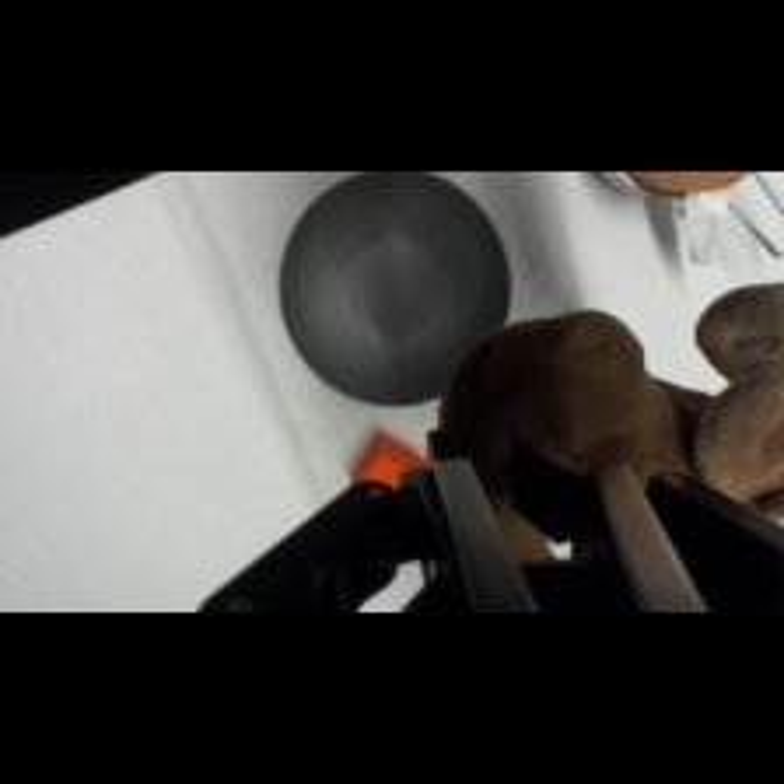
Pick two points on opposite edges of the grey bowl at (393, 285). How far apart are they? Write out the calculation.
Actual size: about 17.7 cm
Edge pixels: (281, 290), (509, 290)
Apparent size = 509 - 281 = 228 px
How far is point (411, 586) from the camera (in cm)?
45.5
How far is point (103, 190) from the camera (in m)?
0.35
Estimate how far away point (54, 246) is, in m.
0.36
